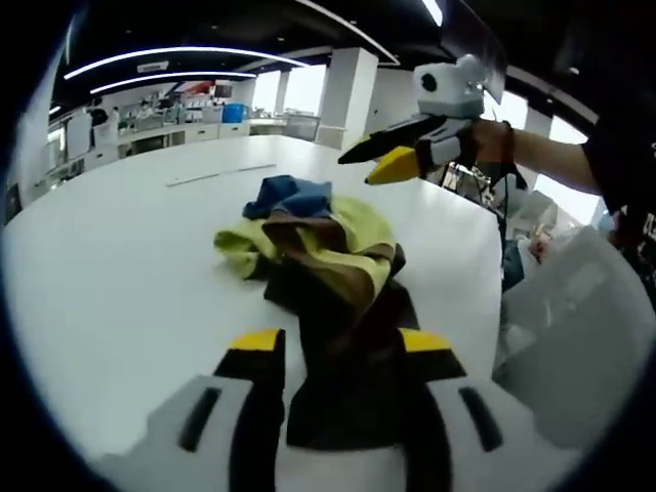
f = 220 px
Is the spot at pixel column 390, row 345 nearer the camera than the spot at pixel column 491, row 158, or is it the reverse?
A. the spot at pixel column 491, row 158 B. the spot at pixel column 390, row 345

B

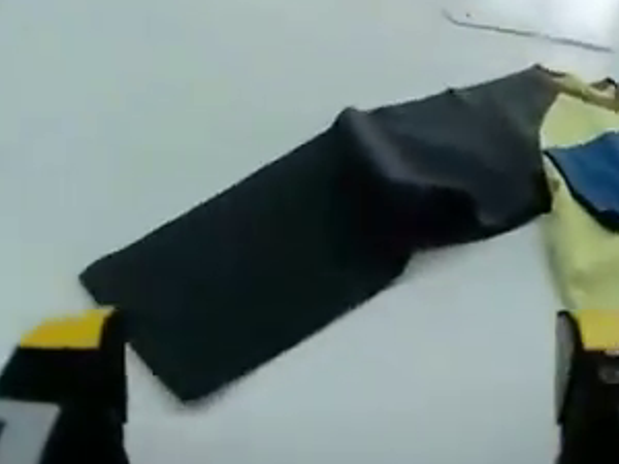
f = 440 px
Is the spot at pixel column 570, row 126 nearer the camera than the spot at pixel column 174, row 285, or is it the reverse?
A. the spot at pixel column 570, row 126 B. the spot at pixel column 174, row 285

B

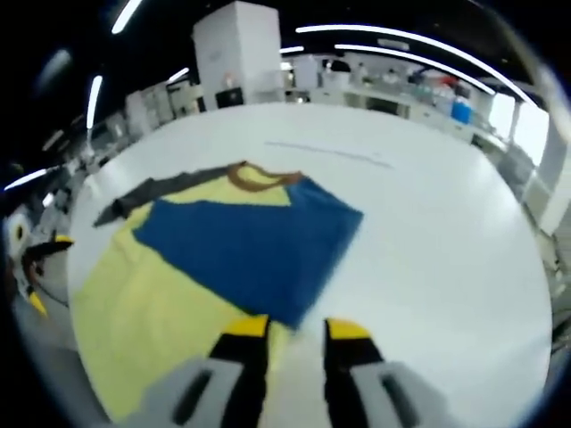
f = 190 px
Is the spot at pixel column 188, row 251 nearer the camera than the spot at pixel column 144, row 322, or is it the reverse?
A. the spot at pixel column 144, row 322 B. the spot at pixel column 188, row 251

A

